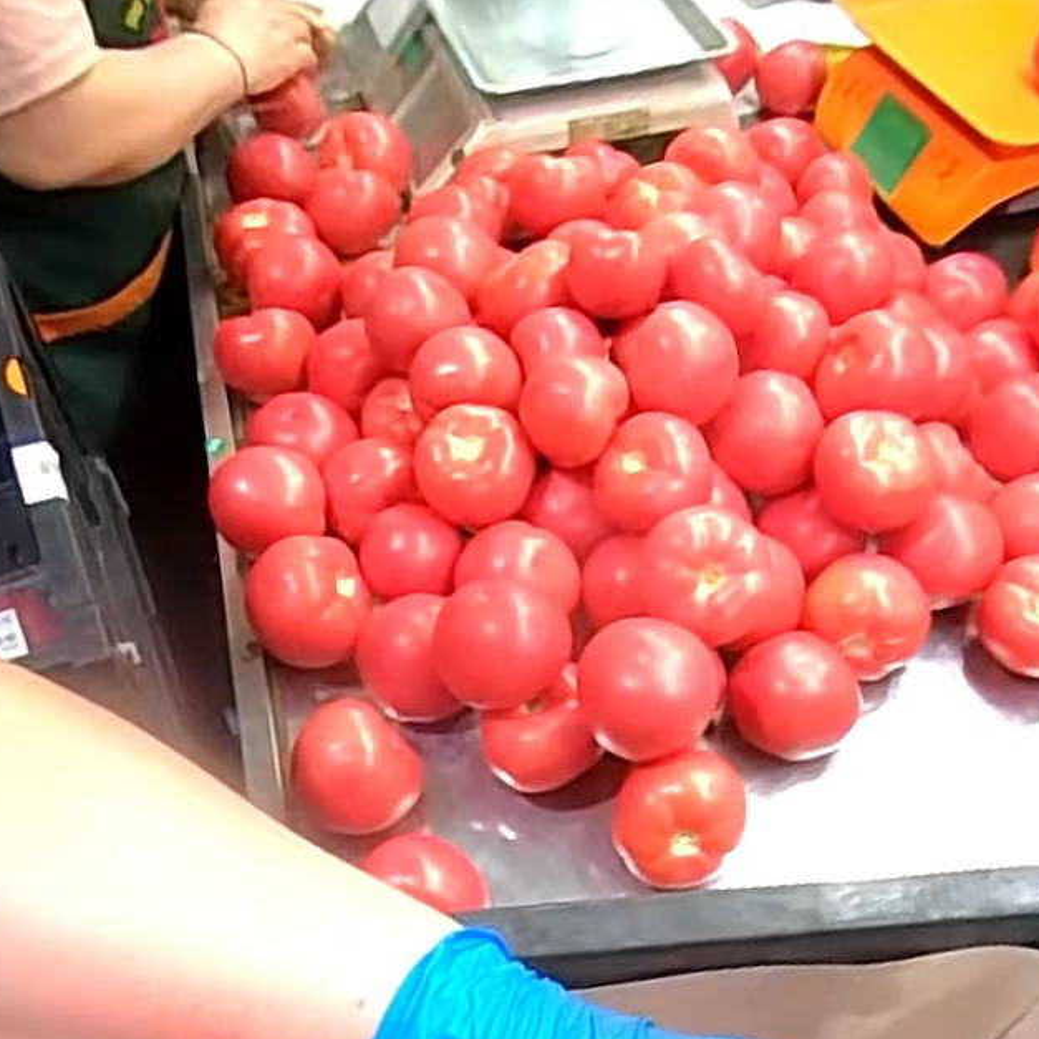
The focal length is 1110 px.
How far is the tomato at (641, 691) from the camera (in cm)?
60.4
